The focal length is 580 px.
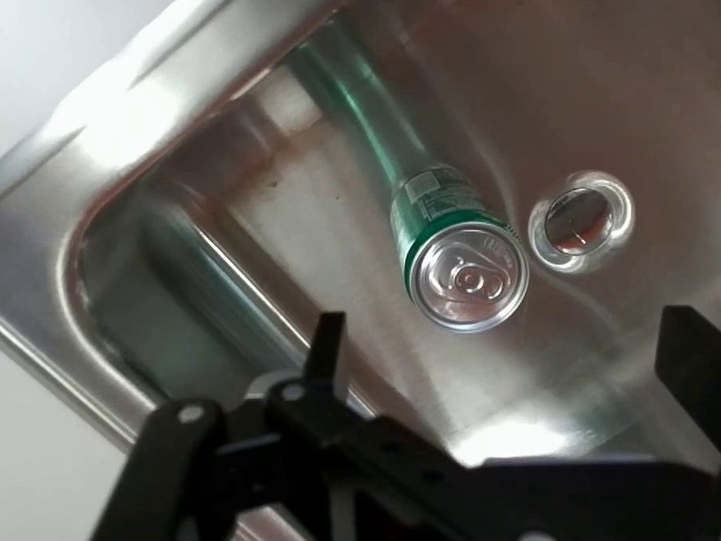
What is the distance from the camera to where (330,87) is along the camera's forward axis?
317 mm

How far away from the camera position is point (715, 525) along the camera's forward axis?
70mm

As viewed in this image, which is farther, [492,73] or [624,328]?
[624,328]

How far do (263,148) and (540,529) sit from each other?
0.931ft

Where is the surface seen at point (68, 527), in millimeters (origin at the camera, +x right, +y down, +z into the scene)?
(-155, 137, 317)

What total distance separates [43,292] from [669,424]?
36.2 cm

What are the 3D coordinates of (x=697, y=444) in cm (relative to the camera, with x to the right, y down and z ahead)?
(21.0, 10.8, 35.0)

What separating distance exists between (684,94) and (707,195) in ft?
0.21

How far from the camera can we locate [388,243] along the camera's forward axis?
0.35 m

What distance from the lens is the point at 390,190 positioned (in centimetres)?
33.8

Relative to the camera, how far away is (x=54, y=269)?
0.24 metres

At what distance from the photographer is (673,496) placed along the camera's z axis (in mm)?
86

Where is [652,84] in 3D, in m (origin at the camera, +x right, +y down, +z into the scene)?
(0.163, -0.104, 0.316)

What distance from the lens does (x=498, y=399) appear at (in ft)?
1.27

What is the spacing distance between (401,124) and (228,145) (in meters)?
0.10

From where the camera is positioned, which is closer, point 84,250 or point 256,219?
point 84,250

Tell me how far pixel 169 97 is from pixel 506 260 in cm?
14.9

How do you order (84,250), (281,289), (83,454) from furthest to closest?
(281,289)
(83,454)
(84,250)

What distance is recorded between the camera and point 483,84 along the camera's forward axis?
0.32 meters

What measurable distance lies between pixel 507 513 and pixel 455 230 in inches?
7.03

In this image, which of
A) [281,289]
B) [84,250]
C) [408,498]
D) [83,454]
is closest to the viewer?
[408,498]

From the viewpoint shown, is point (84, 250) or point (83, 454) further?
point (83, 454)

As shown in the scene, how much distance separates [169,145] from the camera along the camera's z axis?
224 millimetres
